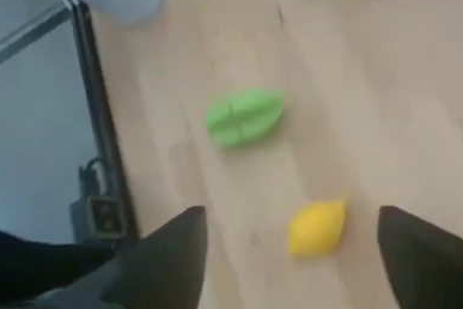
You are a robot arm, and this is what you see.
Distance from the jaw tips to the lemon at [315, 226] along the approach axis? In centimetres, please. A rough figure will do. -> 18 centimetres.
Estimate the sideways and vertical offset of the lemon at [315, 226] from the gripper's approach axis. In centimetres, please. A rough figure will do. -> Right 3 centimetres, down 11 centimetres.
